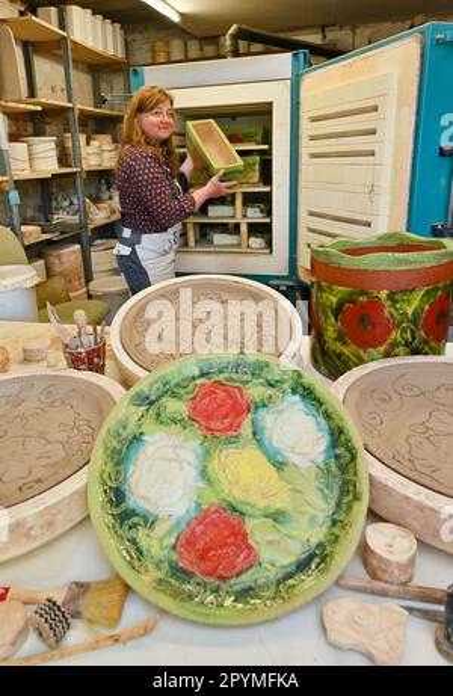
How much does the clay slab with drawn design at pixel column 194, row 316 measure along its longest side?
41.5 cm
How far is the wooden stamp at pixel column 390, row 553 from where the picture was taken?
92.3 cm
which is deeper the clay slab with drawn design at pixel column 194, row 316 or the wooden tool at pixel column 393, row 589
the clay slab with drawn design
